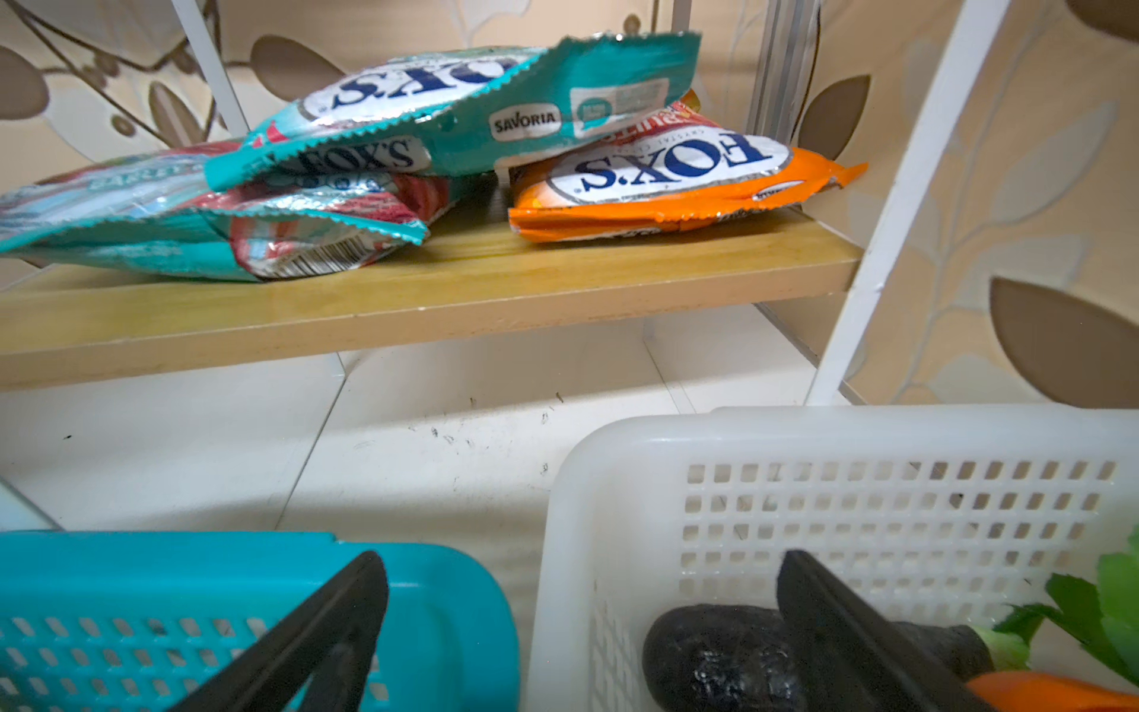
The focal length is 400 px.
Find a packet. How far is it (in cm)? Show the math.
Location: (460, 112)
Edge pixels: (246, 137), (688, 86)
Size in pixels = √((688 - 246)² + (137 - 86)²) = 445 px
Real size ≈ 13.1 cm
Depth = focal length × real size / size in pixels = 400 × 13.1 / 445 = 11.8 cm
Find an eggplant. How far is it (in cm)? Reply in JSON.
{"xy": [718, 663], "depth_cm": 14.4}
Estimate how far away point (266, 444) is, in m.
0.294
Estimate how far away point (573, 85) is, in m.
0.110
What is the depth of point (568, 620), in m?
0.104
